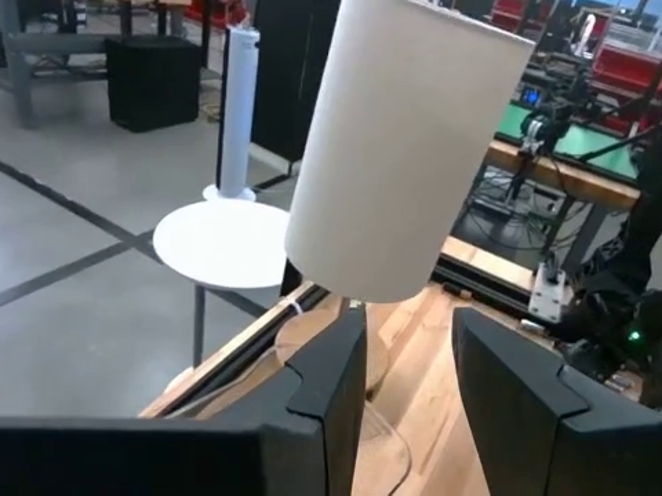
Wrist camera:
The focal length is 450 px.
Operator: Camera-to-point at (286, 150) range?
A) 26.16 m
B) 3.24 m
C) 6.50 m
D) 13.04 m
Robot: B) 3.24 m
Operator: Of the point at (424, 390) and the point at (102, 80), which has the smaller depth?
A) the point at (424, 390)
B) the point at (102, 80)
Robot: A) the point at (424, 390)
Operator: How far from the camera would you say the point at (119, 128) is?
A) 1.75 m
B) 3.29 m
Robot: B) 3.29 m
